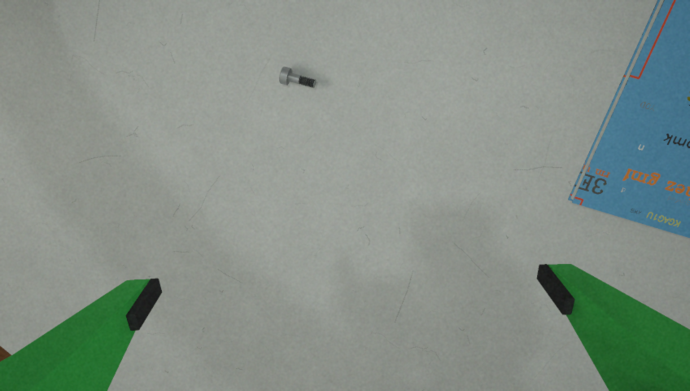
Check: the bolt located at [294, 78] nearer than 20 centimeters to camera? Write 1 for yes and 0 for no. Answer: 0
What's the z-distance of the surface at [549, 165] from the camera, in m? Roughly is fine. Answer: approx. 0.38 meters
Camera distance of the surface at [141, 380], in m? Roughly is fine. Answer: approx. 0.49 meters
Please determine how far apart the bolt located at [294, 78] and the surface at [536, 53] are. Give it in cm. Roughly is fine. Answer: approx. 21 centimeters
